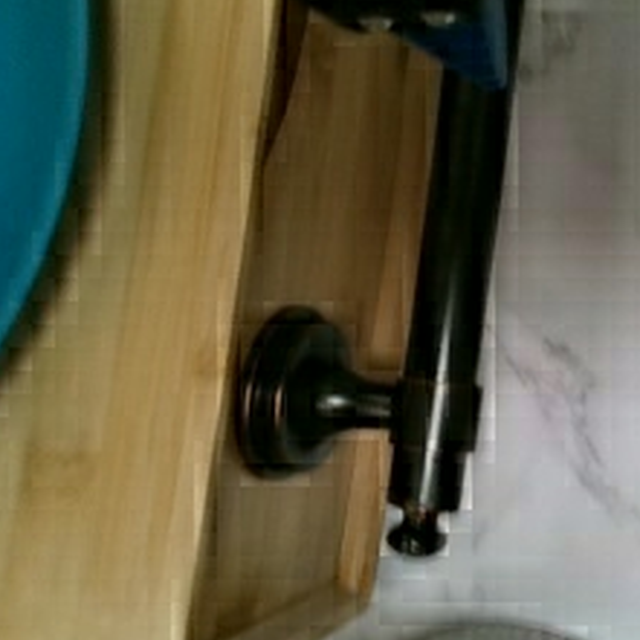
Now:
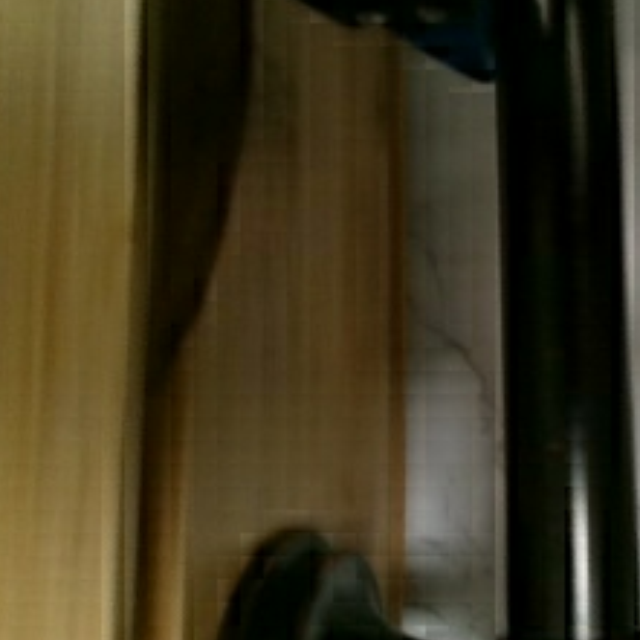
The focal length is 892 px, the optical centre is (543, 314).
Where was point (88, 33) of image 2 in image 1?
[241, 28]
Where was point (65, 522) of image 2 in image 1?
[212, 266]
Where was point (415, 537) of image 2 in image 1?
hidden
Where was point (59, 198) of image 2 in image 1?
[221, 112]
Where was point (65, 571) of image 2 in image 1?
[210, 288]
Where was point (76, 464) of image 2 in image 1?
[219, 240]
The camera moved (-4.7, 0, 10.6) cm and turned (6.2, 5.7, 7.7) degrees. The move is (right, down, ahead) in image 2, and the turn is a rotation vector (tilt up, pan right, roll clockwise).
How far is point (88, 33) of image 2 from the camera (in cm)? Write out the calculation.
In image 1: (241, 28)
Lens distortion: small
Corrected for the turn = (241, 28) rotated by (-6.2, -5.7, -7.7) degrees = (118, 171)
Disparity in y = 171 − 33 = 138 px
Pixels from centre = 171 − 314 = -143 px
Depth = (focal length × move down − pixels from centre × move ahead) / disparity = (892 × 0 − (-143) × 10.6) / 138 = (0 − (-1515.8)) / 138 = 1515.8 / 138 = 11.0 cm
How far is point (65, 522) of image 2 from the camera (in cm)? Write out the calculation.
In image 1: (212, 266)
Lens distortion: small
Corrected for the turn = (212, 266) rotated by (-6.2, -5.7, -7.7) degrees = (109, 415)
Disparity in y = 415 − 522 = -107 px
Pixels from centre = 415 − 314 = 101 px
Depth = (focal length × move down − pixels from centre × move ahead) / disparity = (892 × 0 − 101 × 10.6) / (-107) = (0 − 1070.6) / (-107) = -1070.6 / (-107) = 10.0 cm
